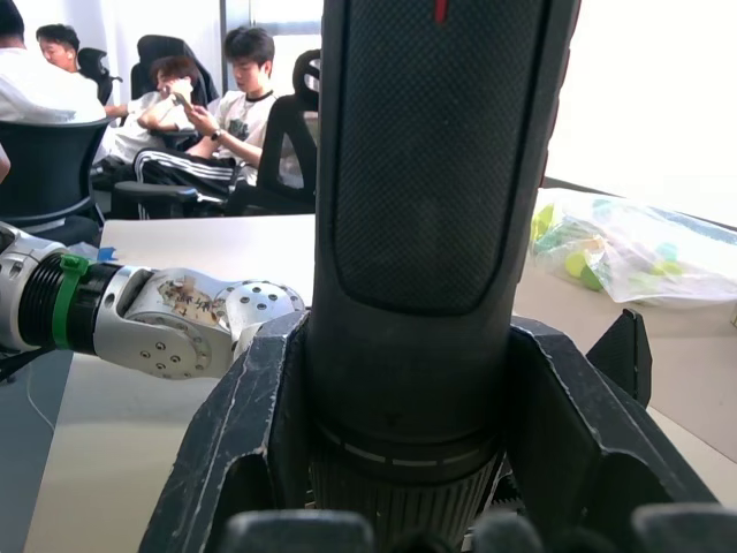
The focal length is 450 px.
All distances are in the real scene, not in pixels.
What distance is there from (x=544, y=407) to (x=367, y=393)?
0.027 metres

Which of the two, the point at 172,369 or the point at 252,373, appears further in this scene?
the point at 172,369

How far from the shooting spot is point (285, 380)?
67 mm

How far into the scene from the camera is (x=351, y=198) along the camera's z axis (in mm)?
62

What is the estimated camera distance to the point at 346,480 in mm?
79

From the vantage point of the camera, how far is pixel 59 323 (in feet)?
0.837

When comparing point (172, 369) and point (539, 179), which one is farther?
point (172, 369)

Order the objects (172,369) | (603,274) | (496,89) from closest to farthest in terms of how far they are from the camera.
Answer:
(496,89)
(172,369)
(603,274)

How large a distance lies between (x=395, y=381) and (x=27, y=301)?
10.54 inches

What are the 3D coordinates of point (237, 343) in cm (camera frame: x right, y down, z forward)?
(-7.6, 4.0, 26.0)

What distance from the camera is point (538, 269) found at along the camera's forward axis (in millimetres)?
603

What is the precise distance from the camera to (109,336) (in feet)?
0.841

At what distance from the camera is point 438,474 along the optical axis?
2.93 inches

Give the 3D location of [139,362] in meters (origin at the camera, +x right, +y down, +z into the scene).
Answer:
(-0.135, 0.052, 0.264)

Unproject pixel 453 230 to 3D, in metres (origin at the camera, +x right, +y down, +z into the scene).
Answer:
(0.011, -0.006, 0.061)

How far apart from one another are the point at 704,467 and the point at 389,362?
334 millimetres

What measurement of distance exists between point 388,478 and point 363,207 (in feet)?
0.147

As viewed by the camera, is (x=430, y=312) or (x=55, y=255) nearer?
(x=430, y=312)

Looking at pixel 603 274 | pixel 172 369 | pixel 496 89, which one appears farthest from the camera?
pixel 603 274

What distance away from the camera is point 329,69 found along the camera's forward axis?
61 mm

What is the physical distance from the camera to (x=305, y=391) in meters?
0.080

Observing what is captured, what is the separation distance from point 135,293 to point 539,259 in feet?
1.675

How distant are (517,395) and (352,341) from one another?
1.22 inches
